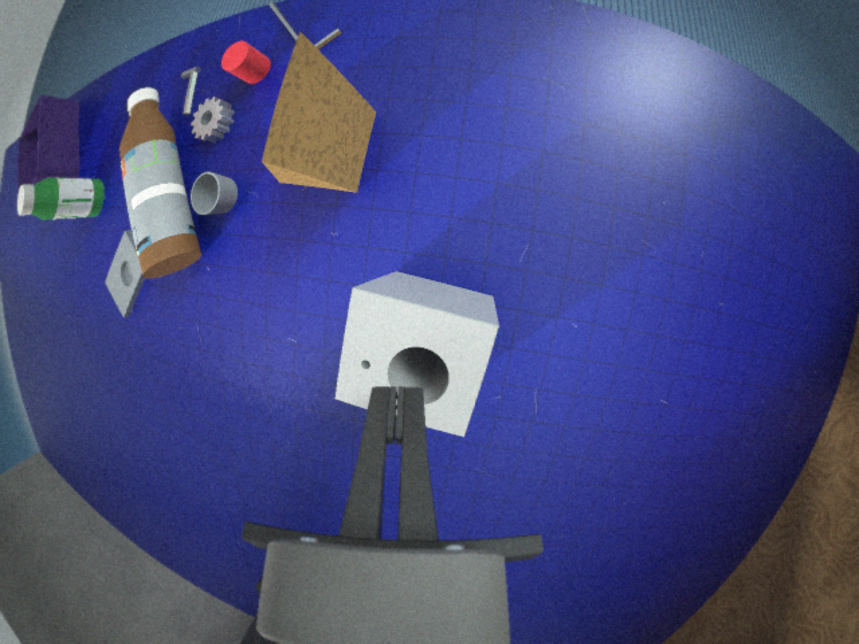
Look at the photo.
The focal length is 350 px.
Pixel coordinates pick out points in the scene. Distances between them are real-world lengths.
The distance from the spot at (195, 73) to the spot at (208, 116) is 0.06 metres.
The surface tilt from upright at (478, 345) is 90 deg.
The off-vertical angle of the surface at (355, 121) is 0 deg.
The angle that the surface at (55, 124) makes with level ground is 90 deg.
